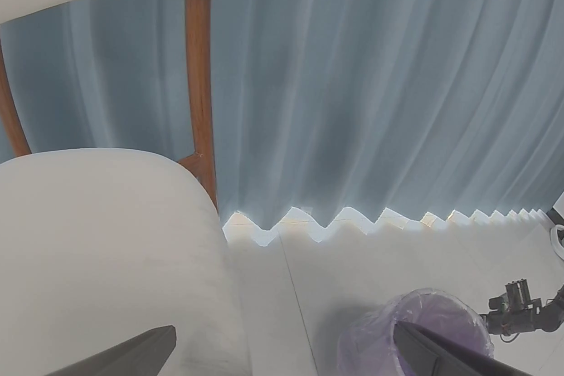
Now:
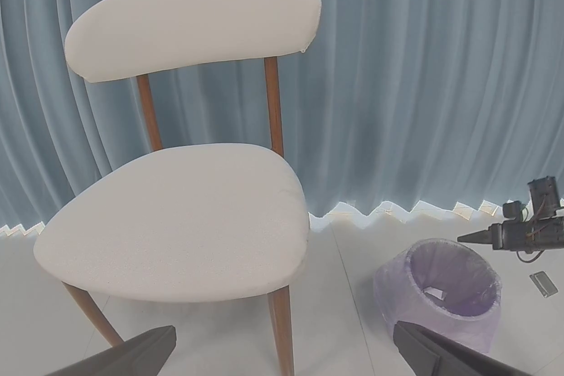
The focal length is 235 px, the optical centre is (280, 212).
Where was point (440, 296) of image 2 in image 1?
hidden
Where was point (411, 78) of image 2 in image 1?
[405, 62]
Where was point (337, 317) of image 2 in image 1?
[290, 374]
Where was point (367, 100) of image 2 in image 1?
[344, 83]
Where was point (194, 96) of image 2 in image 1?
[87, 59]
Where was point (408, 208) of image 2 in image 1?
[373, 218]
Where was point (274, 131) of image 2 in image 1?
[199, 120]
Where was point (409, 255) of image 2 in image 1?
[395, 321]
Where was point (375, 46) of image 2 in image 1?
[367, 10]
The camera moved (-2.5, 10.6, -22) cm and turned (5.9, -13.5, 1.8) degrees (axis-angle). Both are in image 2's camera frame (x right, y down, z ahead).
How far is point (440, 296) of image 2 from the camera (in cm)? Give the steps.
Same point in image 1: hidden, so can't triangulate
Depth by eye ≈ 54.1 cm
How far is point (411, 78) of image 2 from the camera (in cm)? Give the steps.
Same point in image 1: (405, 62)
Lens distortion: too large to triangulate
Depth by eye ≈ 66.6 cm
